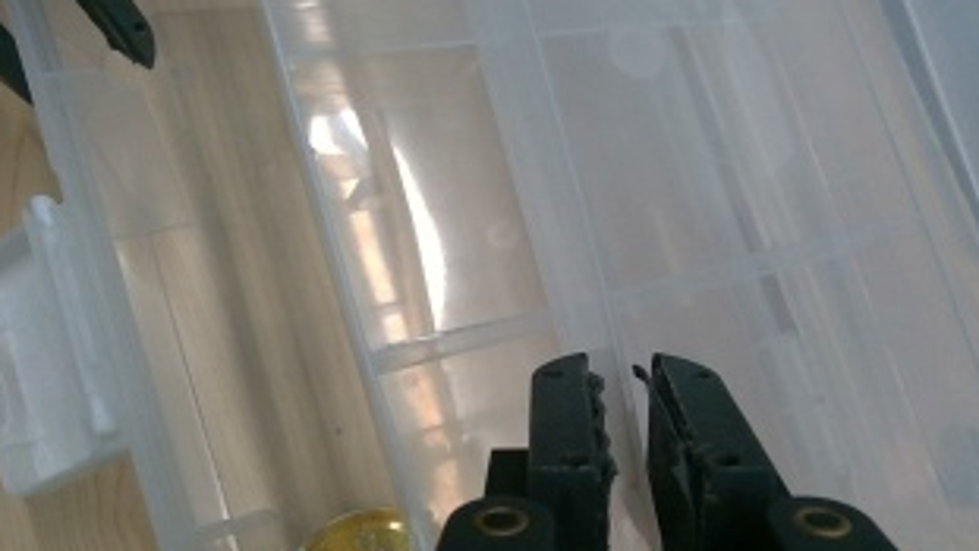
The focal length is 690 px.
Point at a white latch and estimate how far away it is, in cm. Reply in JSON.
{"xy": [29, 310], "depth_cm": 19.0}
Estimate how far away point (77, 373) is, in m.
0.165
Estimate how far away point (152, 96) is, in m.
0.276
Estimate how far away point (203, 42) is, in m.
0.287
